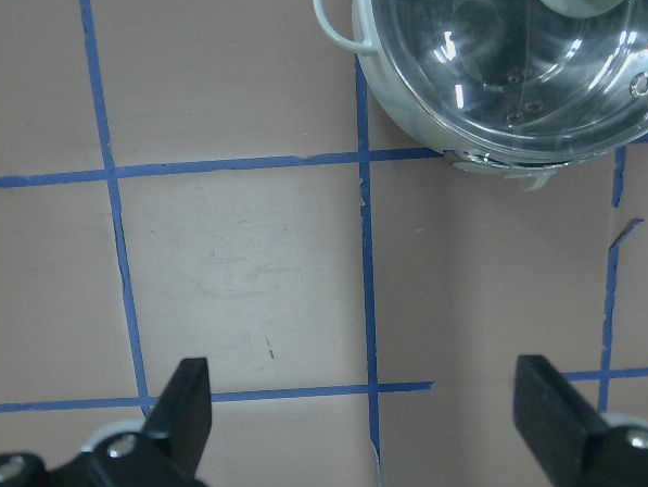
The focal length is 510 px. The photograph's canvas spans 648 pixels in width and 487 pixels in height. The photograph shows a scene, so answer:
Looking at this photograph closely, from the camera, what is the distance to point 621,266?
0.496 metres

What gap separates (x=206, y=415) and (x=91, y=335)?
425 millimetres

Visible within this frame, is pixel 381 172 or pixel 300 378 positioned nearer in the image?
pixel 381 172

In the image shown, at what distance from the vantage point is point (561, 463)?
0.376 ft

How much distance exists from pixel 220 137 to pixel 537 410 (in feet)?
1.310

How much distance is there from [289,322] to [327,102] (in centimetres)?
21.5

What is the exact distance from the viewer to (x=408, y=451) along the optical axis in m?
0.540

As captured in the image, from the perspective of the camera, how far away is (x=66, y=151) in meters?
0.473

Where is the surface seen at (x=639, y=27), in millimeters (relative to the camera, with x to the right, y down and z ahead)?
(223, -153, 358)

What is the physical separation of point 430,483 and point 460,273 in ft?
0.775

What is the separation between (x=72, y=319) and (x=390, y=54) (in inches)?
15.70

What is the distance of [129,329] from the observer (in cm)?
51.2

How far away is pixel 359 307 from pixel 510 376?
6.83 inches

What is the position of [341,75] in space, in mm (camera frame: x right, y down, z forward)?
(16, -151, 459)

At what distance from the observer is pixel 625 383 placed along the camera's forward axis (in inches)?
20.57

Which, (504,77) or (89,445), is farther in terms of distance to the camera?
(89,445)

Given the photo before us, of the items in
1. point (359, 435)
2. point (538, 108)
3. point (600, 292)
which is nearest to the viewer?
point (538, 108)

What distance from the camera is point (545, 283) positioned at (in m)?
0.500

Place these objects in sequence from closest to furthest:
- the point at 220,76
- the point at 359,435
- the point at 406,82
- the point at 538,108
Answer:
the point at 406,82
the point at 538,108
the point at 220,76
the point at 359,435

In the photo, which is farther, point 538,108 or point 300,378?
point 300,378

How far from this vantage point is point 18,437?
0.538 meters

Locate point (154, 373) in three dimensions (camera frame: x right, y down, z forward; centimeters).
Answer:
(-17.4, 13.3, 52.2)

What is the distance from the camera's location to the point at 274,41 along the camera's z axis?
453 millimetres
